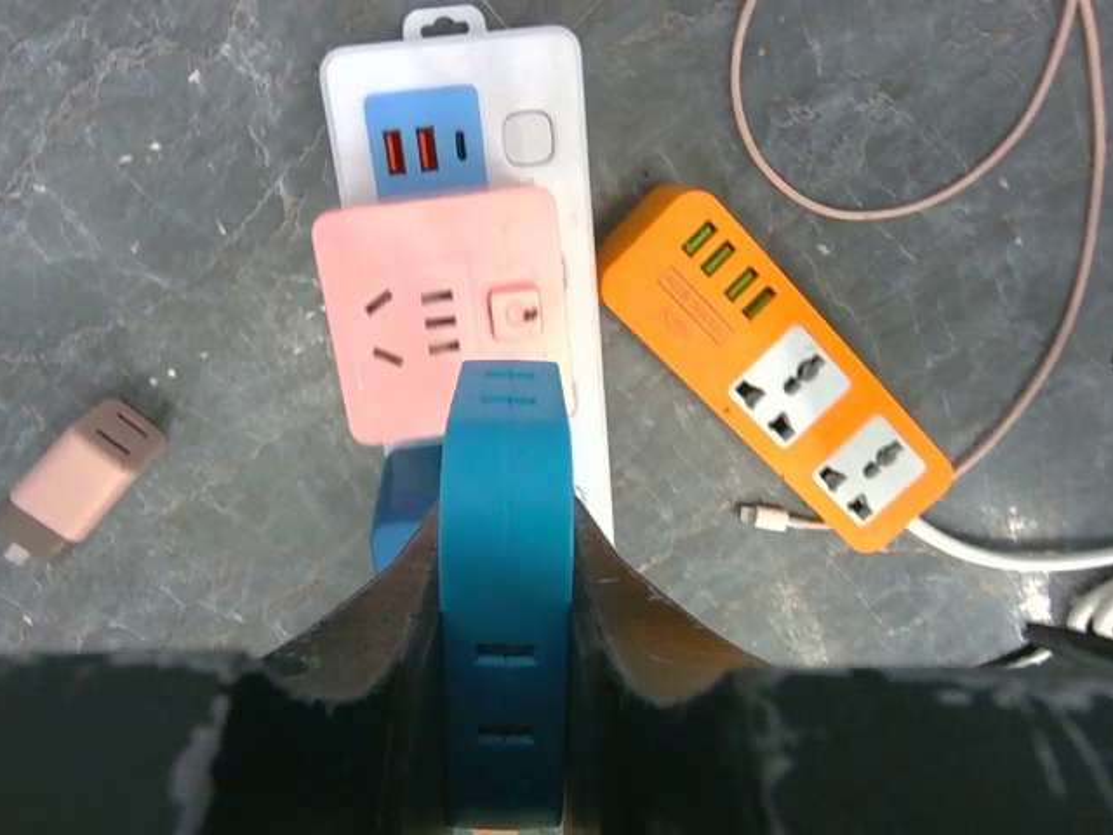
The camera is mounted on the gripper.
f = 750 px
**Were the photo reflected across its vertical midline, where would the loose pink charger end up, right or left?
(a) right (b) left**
(a) right

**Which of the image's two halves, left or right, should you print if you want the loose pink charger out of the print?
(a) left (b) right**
(b) right

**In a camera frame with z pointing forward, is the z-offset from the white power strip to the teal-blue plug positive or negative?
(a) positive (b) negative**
(b) negative

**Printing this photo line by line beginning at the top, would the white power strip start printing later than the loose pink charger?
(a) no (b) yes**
(a) no

